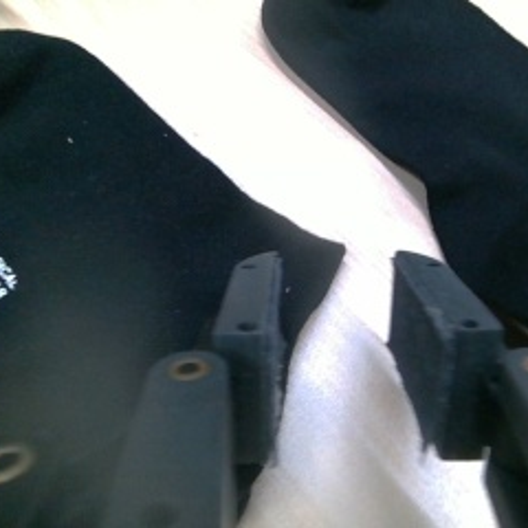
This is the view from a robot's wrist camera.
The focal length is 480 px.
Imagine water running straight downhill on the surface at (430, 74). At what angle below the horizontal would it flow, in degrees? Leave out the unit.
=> 2
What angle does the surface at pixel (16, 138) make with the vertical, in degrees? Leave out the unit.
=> 84
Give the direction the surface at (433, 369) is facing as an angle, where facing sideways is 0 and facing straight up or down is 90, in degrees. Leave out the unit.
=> 5
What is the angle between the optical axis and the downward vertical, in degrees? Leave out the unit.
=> 30
